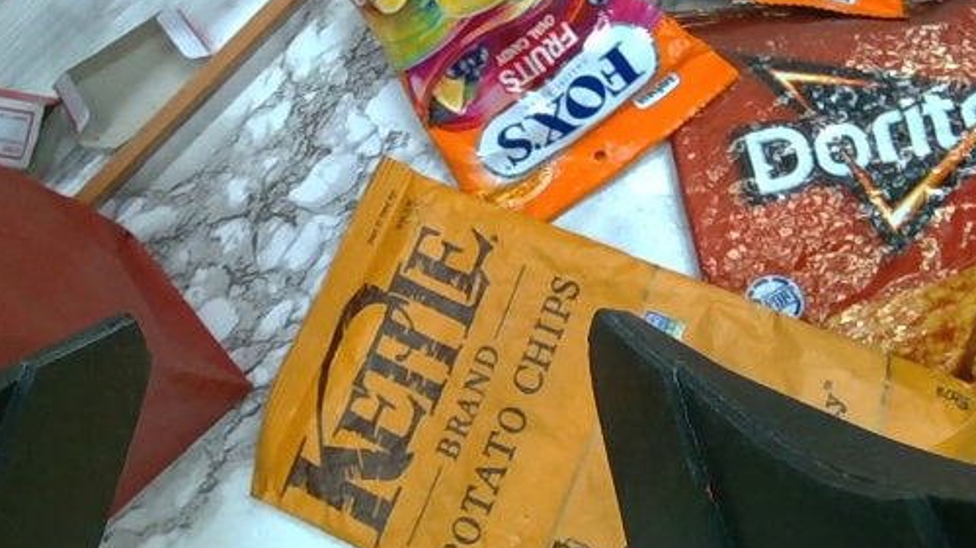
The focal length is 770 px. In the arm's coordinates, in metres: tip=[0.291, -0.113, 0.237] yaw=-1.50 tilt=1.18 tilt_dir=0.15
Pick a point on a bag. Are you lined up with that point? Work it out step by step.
Bag: pixel (432, 433)
Spot straight below the gripper: (469, 409)
Gap right in the picture: about -0.017 m
Gap up in the picture: about -0.011 m
Picture right, in the arm's axes = (cos(yaw), sin(yaw)) = (cos(-1.50), sin(-1.50)) = (0.071, -0.997)
Picture up, in the arm's axes = (-sin(yaw), cos(yaw)) = (0.997, 0.071)
Move = gap right * picture right + gap up * picture up = -0.017 * (0.071, -0.997) + (-0.011) * (0.997, 0.071) = (-0.012, 0.016) m
New position = tip + move = (0.291, -0.113) + (-0.012, 0.016) = (0.279, -0.097) m
Distance to move = sqrt((-0.012)^2 + 0.016^2) = 0.02000 m
Lined up (within 0.02 m)? 0.02000 >= 0.02, so no
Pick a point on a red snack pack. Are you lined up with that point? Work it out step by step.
Red snack pack: pixel (854, 174)
Spot straight below the gripper: (469, 409)
Gap right in the picture: about 0.172 m
Gap up in the picture: about 0.094 m
Picture right, in the arm's axes = (cos(yaw), sin(yaw)) = (cos(-1.50), sin(-1.50)) = (0.071, -0.997)
Picture up, in the arm's axes = (-sin(yaw), cos(yaw)) = (0.997, 0.071)
Move = gap right * picture right + gap up * picture up = 0.172 * (0.071, -0.997) + 0.094 * (0.997, 0.071) = (0.106, -0.165) m
New position = tip + move = (0.291, -0.113) + (0.106, -0.165) = (0.397, -0.278) m
Distance to move = sqrt(0.106^2 + (-0.165)^2) = 0.196 m
Lined up (within 0.02 m)? 0.196 >= 0.02, so no
